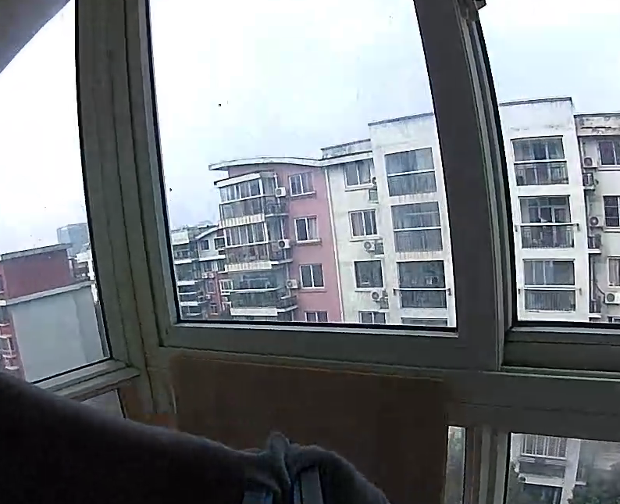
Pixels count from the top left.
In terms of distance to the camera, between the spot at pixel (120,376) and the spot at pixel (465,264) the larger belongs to the spot at pixel (120,376).
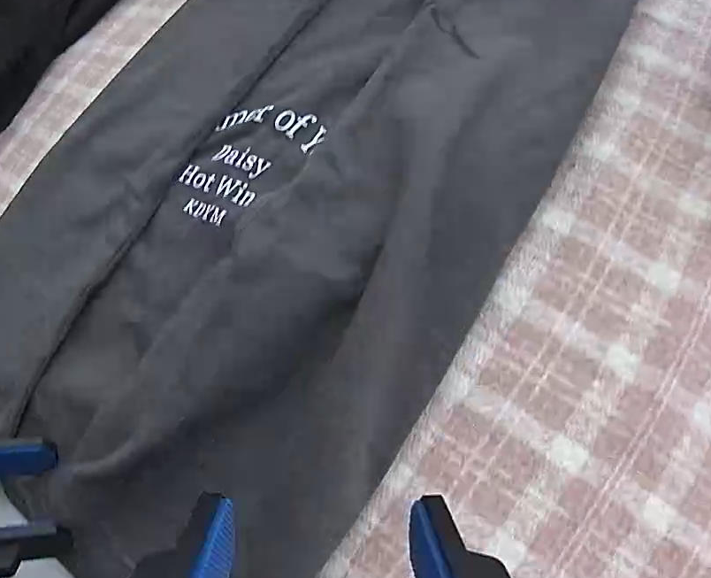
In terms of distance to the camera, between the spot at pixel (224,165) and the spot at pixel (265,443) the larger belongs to the spot at pixel (224,165).
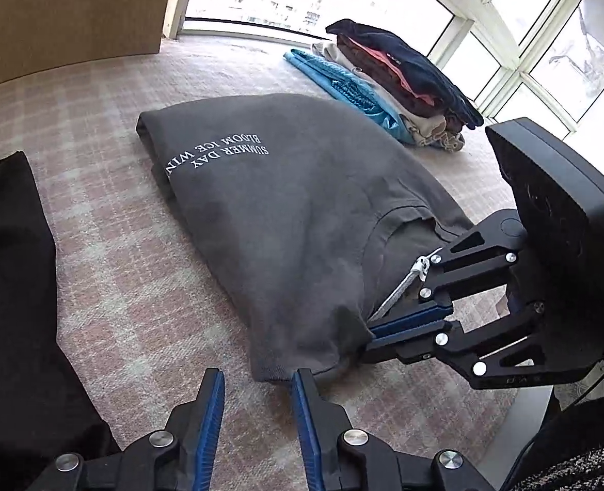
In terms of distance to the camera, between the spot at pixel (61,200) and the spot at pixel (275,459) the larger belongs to the spot at pixel (61,200).
